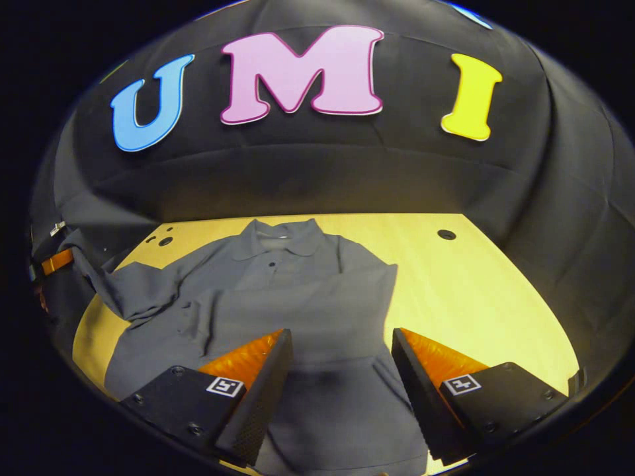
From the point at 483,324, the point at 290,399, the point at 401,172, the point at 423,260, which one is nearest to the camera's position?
the point at 290,399

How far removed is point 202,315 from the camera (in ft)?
0.98

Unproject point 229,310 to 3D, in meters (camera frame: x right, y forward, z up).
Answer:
(-0.151, 0.319, -0.137)

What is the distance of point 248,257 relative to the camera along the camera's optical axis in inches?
17.98

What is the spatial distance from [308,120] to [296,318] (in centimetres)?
43.9

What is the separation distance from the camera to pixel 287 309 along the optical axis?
32.0cm

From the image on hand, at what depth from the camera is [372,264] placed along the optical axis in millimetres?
391

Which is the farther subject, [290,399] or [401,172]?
[401,172]

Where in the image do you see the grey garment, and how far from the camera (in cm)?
(309,291), 35.6 cm

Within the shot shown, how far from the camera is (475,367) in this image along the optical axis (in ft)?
0.21

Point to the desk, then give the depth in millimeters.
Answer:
(481,291), 312 millimeters

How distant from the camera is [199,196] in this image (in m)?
0.55

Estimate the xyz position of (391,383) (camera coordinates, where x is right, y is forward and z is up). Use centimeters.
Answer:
(8.8, 19.3, -20.6)

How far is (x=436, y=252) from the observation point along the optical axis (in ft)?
1.43

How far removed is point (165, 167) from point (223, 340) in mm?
516

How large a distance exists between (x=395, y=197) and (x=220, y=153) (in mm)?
487

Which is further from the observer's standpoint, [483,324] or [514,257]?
[514,257]

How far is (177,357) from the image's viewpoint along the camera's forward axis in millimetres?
223

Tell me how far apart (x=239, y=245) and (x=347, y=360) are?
0.38 m
